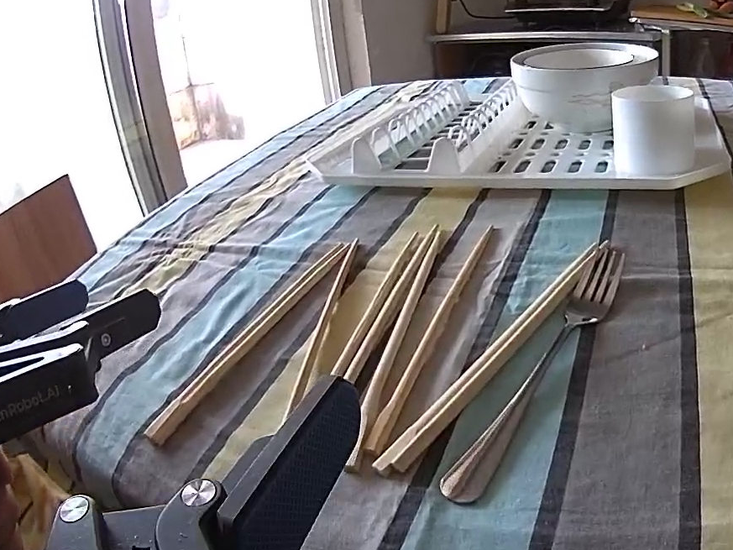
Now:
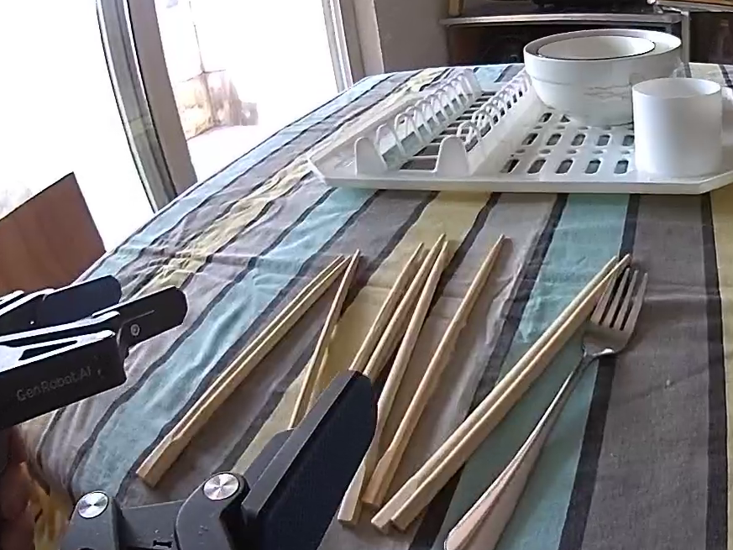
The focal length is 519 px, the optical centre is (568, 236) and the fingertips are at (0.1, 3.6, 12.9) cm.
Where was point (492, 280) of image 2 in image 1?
[482, 263]
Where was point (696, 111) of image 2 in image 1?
[670, 114]
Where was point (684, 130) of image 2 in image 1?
[659, 132]
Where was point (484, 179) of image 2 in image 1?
[474, 176]
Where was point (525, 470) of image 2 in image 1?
[514, 420]
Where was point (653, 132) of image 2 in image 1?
[631, 134]
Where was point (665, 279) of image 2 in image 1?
[641, 261]
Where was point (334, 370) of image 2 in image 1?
[335, 344]
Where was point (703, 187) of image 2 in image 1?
[676, 183]
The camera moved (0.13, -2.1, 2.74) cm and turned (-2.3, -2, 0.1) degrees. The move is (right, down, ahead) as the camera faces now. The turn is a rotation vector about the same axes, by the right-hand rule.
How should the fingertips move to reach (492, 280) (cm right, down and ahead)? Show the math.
Same point in image 1: (482, 263)
Lens distortion: small
With the camera's turn undone = (482, 263) rotated by (2.3, 2, -0.1) degrees = (501, 242)
Shift in y = 242 - 280 = -38 px
Pixels from centre = 242 - 236 = 6 px
Depth = (focal length · move down - pixels from centre · move ahead) / shift = (519 · (-2.1) - 6 · 2.74) / (-38) = (-1089.9 - 16.44) / (-38) = -1106.34 / (-38) = 29.1 cm
Right of the camera = (x - centre x) · depth / focal length = (492 - 568) · 29.1 / 519 = -4.3 cm
Down from the camera = (y - centre y) · depth / focal length = (280 - 236) · 29.1 / 519 = 2.5 cm
From the fingertips = (right, down, depth) - fingertips = (-4.3, 2.5, 29.1) - (0.1, 3.6, 12.9) = (-4.4, -1.1, 16.2) cm
Between the fingers? no
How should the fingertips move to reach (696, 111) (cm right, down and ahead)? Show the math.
Same point in image 1: (670, 114)
Lens distortion: small
With the camera's turn undone = (670, 114) rotated by (2.3, 2, -0.1) degrees = (690, 91)
Shift in y = 91 - 111 = -20 px
Pixels from centre = 91 - 236 = -145 px
Depth = (focal length · move down - pixels from centre · move ahead) / shift = (519 · (-2.1) - (-145) · 2.74) / (-20) = (-1089.9 - (-397.3)) / (-20) = -692.6 / (-20) = 34.6 cm
Right of the camera ≈ 8.9 cm
Down from the camera ≈ -8.7 cm
From the fingertips = (right, down, depth) - fingertips = (8.9, -8.7, 34.6) - (0.1, 3.6, 12.9) = (8.8, -12.3, 21.7) cm
Between the fingers? no
